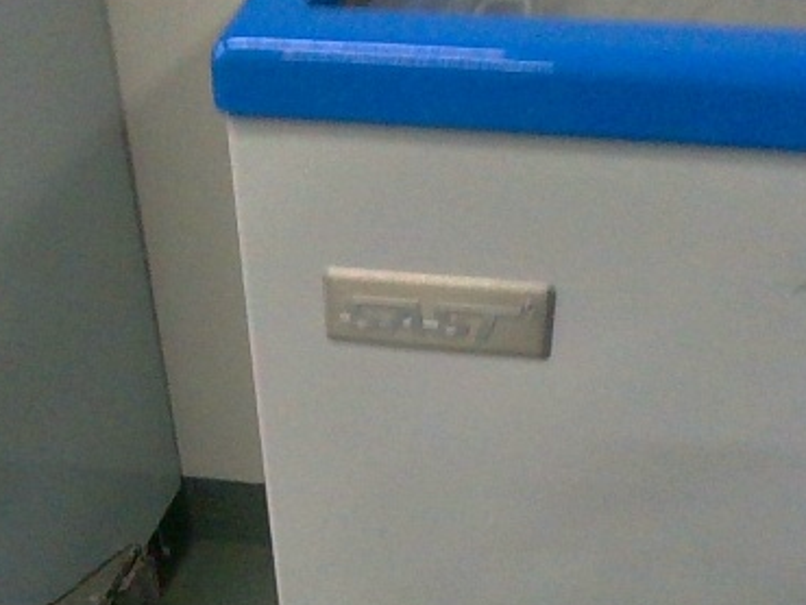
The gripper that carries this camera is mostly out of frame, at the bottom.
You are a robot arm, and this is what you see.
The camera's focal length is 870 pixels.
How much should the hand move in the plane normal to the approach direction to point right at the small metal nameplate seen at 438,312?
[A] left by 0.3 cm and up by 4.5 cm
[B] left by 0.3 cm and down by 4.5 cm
B
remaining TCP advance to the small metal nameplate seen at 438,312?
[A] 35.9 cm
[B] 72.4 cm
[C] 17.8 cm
C
